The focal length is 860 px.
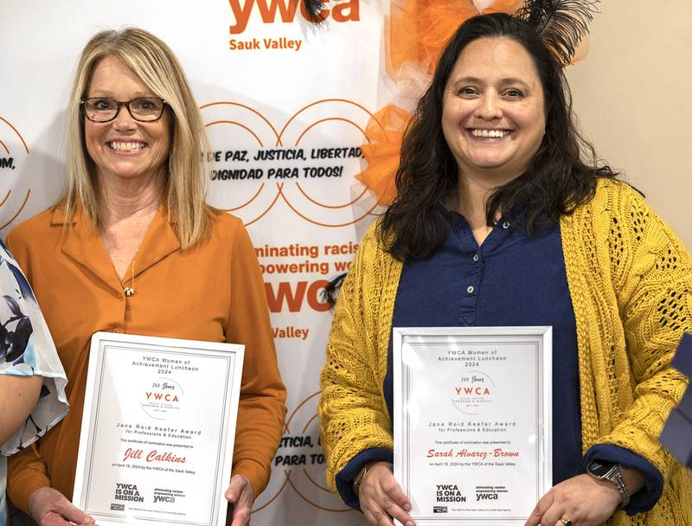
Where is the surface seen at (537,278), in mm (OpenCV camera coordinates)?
(487, 39, 2195)

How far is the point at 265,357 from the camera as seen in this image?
2.63m

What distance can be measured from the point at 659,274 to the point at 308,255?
1.24 m

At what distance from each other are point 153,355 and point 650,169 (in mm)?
1797

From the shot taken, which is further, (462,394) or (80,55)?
(80,55)

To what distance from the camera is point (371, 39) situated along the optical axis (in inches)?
115

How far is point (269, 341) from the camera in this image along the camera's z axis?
2.65 metres

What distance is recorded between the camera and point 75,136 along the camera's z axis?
8.46 ft

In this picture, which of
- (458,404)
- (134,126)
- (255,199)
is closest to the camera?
(458,404)

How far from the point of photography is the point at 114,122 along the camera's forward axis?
2.52m

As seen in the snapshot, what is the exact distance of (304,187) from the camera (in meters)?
2.96

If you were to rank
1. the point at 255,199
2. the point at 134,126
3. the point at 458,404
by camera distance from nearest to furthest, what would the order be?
the point at 458,404
the point at 134,126
the point at 255,199

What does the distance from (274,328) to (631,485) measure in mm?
1360

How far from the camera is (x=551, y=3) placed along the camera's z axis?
2795 millimetres

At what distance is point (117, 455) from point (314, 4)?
5.27 ft

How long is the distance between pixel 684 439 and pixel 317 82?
1.97 m

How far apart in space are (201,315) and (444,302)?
0.72 meters

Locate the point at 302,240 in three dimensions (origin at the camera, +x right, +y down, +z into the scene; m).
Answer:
(-0.15, -0.08, 2.97)

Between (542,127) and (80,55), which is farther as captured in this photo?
(80,55)

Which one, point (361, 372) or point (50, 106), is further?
point (50, 106)

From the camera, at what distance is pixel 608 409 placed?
6.97 ft

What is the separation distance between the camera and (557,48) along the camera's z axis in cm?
276

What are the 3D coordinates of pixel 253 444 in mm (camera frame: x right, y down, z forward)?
(-266, 524, 2496)
